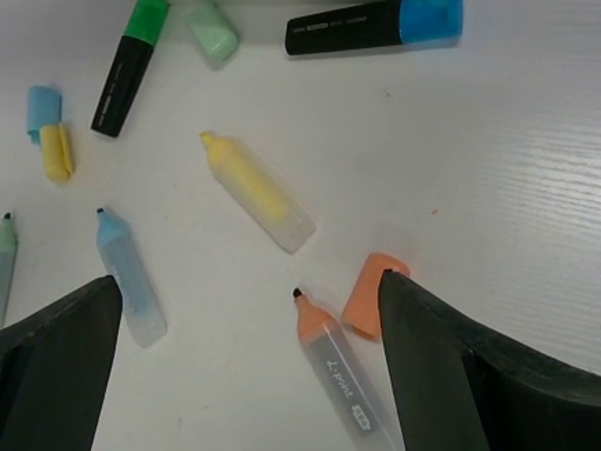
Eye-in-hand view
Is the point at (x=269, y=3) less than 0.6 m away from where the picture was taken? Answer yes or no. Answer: yes
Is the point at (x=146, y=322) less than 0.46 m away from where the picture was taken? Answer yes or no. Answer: yes
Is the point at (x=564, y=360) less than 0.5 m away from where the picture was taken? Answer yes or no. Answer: yes
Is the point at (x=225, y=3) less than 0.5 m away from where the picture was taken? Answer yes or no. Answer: yes
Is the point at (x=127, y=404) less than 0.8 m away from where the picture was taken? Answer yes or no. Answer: yes
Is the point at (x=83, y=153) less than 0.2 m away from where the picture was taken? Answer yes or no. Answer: no
